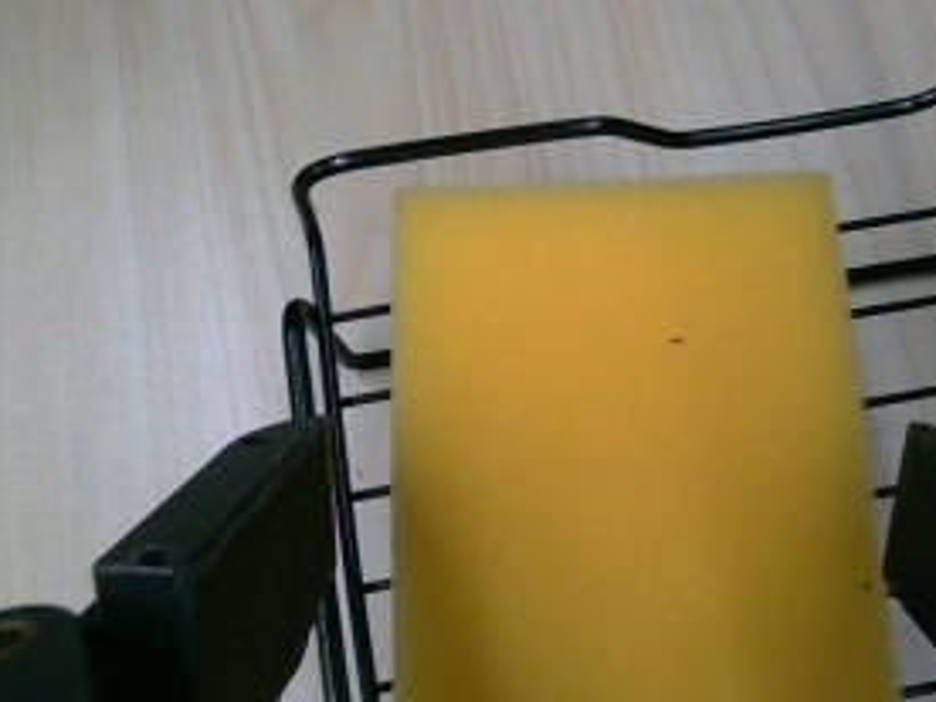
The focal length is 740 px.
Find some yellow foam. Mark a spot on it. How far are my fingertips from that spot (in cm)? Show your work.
Where the fingertips would meet: at (596, 446), depth ≈ 11.2 cm
Yellow foam: at (646, 666), depth ≈ 10.0 cm
Forward = object depth − fingertip depth = 10.0 − 11.2 = -1.2 cm
Right of the fingertips ≈ 0.6 cm
Down from the fingertips ≈ 2.9 cm
Straight-line distance = √(forward² + right² + down²) = √((-1.2)² + 0.6² + 2.9²) = 3.2 cm
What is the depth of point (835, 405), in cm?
10.8
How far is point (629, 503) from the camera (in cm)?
10.5
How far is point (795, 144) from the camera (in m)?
0.193
